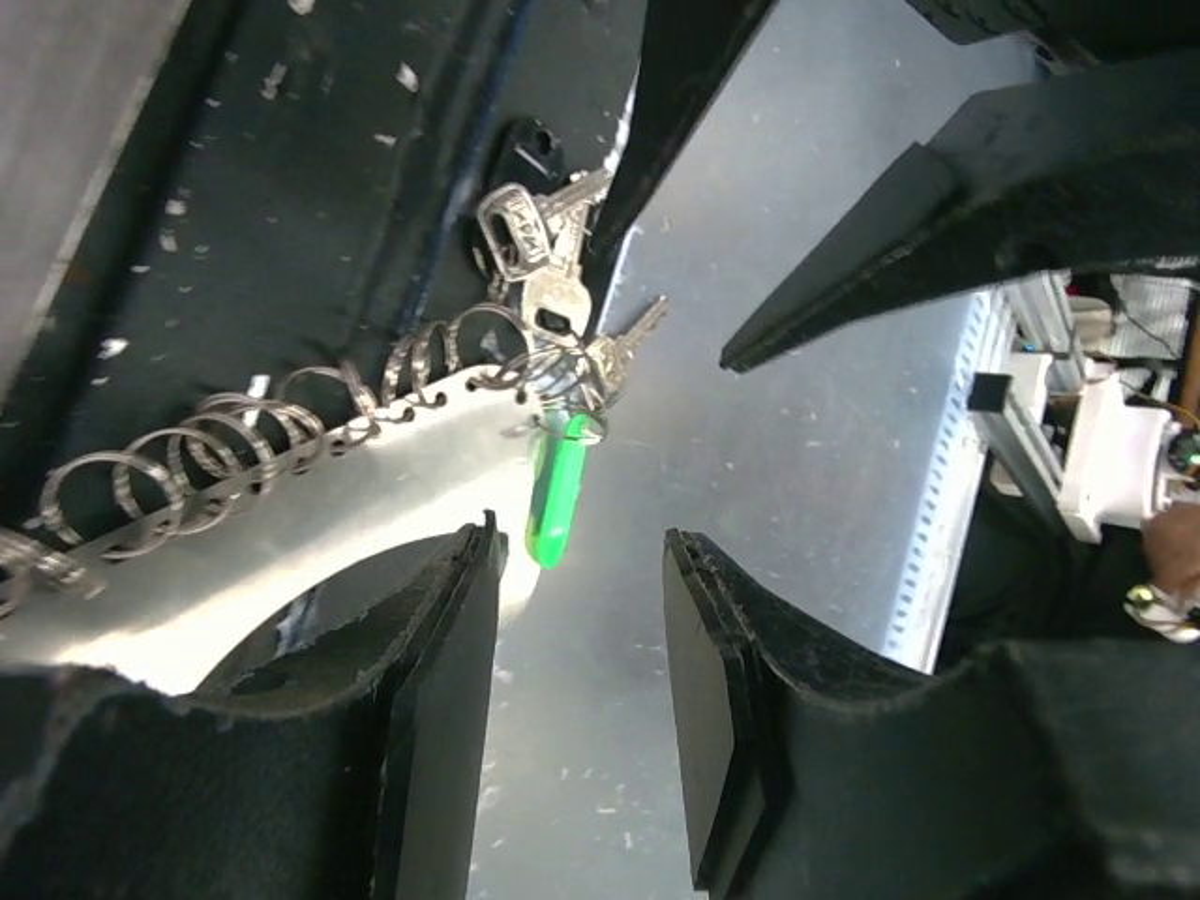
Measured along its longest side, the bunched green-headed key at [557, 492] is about 4.5 cm.
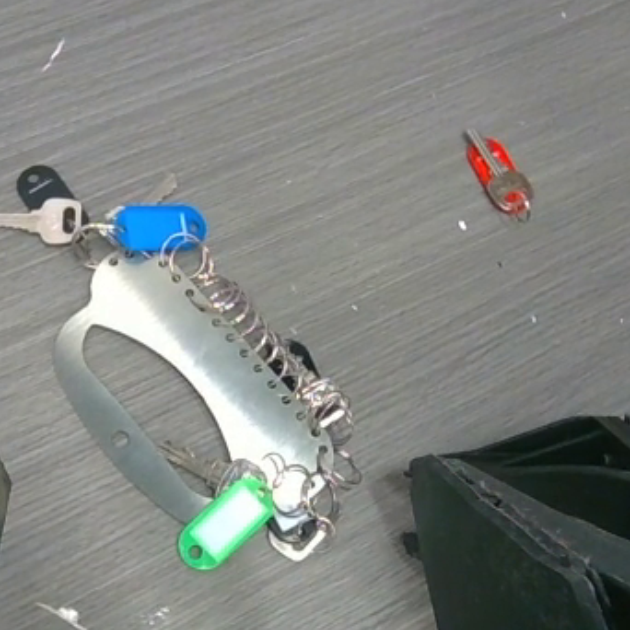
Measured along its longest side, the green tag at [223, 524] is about 4.7 cm.
